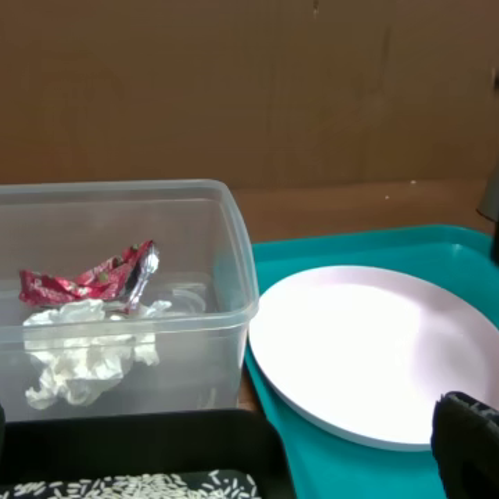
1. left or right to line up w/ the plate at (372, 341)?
right
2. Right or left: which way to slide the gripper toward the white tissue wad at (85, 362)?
left
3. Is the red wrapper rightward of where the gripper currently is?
no
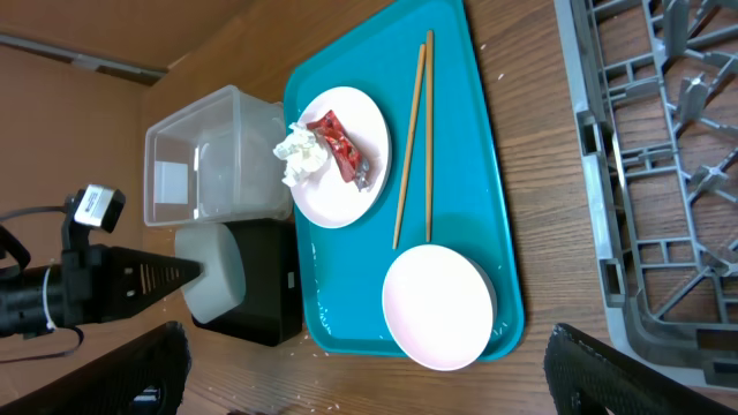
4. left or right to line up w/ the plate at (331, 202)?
left
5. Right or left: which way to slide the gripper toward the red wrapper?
left
